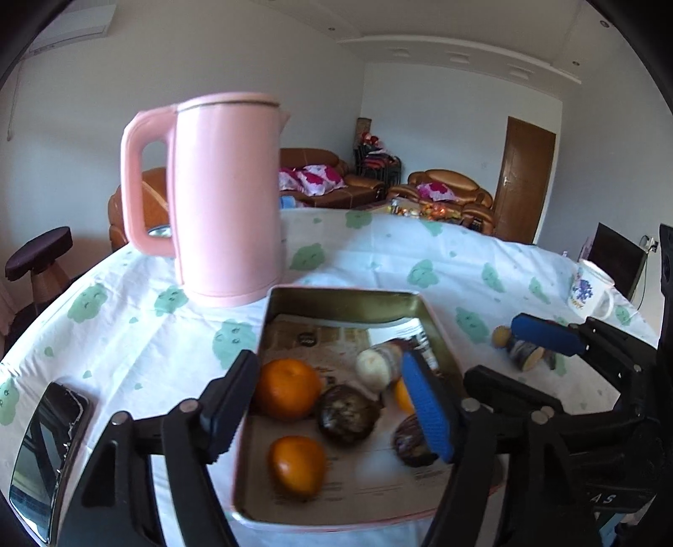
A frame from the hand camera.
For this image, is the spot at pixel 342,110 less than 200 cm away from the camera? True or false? False
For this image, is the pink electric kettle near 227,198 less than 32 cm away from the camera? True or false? True
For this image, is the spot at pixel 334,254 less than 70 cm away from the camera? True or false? True
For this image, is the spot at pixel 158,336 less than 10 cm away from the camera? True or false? False
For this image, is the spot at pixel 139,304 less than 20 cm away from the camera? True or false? False
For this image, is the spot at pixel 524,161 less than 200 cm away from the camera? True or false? False
